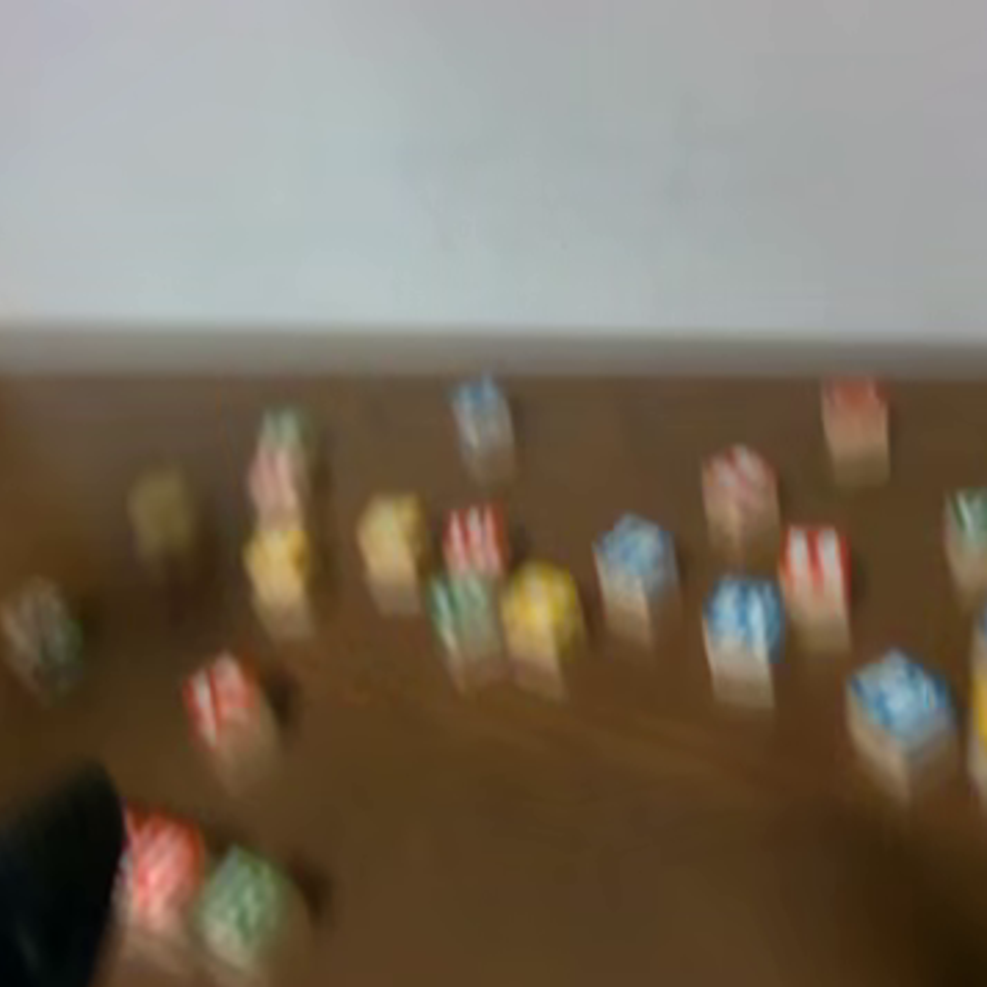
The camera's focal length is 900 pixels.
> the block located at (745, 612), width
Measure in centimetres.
Probably around 3.3 centimetres.
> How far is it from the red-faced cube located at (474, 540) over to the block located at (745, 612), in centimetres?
Looks like 15.4 centimetres.
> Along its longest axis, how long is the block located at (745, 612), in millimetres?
It comes to about 57 millimetres.
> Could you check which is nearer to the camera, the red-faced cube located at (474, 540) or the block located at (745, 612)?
The block is nearer.
